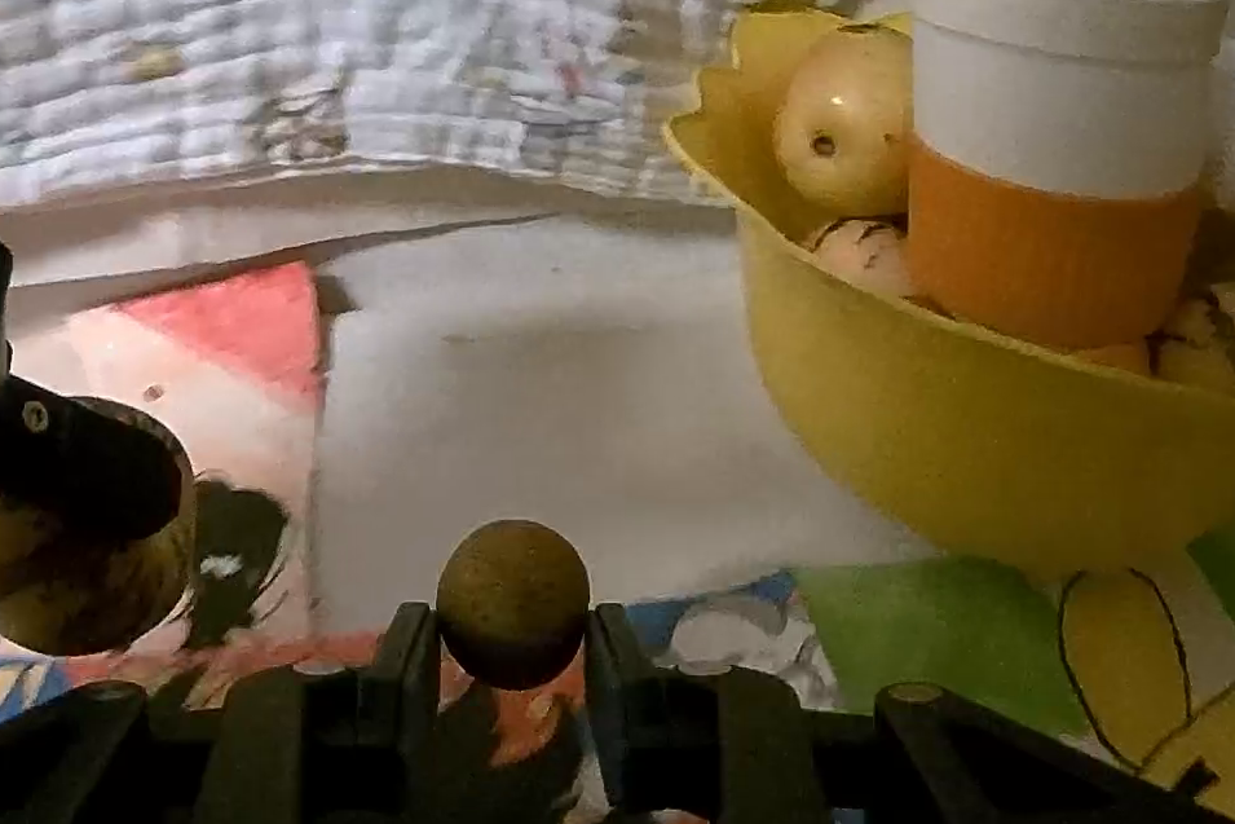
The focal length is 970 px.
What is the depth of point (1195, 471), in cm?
17.8
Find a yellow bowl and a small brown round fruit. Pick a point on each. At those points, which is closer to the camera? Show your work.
Yellow bowl: at (1006, 448), depth ≈ 18.9 cm
Small brown round fruit: at (511, 594), depth ≈ 14.4 cm
Comparison: 14.4 < 18.9
Closer to the camera: small brown round fruit
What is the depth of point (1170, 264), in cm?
19.6
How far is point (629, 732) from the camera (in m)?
0.096
